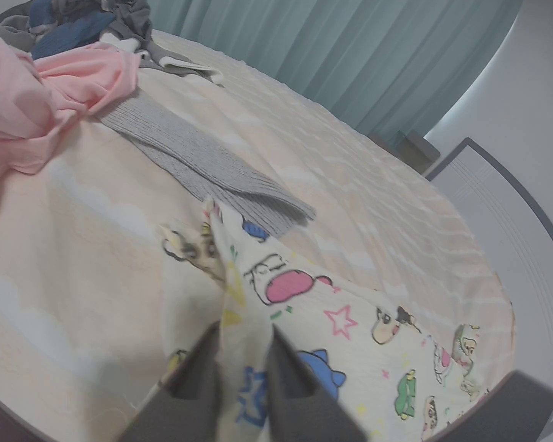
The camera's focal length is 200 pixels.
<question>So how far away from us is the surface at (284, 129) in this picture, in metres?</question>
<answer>0.342 metres.</answer>
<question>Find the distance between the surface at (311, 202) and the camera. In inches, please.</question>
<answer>8.0 inches.</answer>
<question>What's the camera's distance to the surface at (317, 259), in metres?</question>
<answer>0.161 metres.</answer>
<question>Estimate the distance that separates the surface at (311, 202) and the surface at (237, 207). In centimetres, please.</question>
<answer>8.5 centimetres.</answer>
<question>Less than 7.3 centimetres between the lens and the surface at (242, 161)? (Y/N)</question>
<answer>N.</answer>
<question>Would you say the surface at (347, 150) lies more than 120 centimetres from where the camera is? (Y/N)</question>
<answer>N.</answer>
